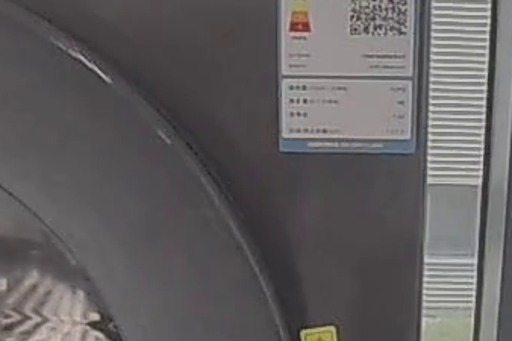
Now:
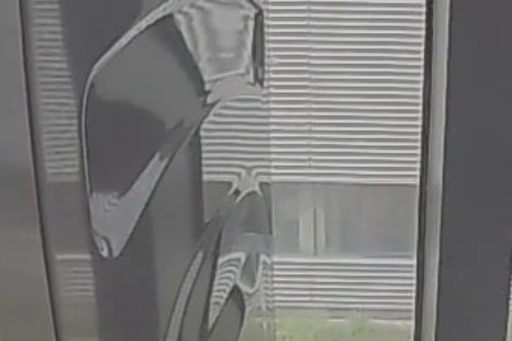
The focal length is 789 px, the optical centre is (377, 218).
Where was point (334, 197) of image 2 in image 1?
hidden
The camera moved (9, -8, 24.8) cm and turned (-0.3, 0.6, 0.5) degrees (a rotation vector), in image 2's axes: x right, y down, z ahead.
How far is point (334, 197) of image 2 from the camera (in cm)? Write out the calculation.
Same point in image 1: hidden, so can't triangulate
Depth by eye ≈ 80.5 cm
